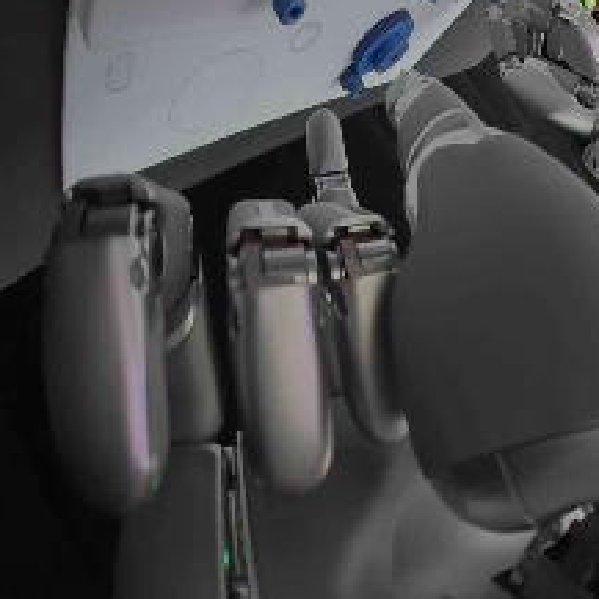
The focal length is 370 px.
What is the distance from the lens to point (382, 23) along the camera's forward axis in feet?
0.792

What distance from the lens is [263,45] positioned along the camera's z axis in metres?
0.190

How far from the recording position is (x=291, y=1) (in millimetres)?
128

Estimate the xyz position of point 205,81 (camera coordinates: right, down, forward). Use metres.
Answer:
(-0.056, -0.090, 0.189)

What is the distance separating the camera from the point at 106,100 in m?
0.155

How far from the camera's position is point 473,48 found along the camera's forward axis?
1.726 ft

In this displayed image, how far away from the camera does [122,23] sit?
10.8cm

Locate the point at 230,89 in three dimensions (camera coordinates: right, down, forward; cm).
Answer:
(-4.7, -9.8, 21.2)

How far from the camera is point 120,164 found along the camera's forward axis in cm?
20.5

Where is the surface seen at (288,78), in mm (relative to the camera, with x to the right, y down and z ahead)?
(-13, -121, 241)

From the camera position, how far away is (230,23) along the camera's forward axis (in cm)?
14.1

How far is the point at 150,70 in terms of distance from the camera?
15.6 centimetres
